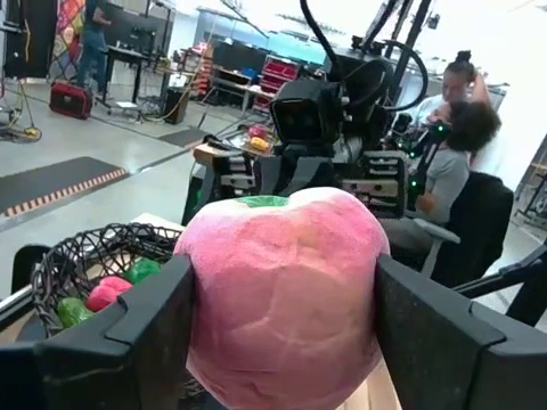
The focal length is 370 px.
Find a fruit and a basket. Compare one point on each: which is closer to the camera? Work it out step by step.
Fruit: at (283, 252), depth ≈ 9.5 cm
Basket: at (94, 255), depth ≈ 57.8 cm
Comparison: 9.5 < 57.8
Closer to the camera: fruit
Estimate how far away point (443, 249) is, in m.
1.873
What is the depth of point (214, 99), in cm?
565.3
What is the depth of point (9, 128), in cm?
363.2
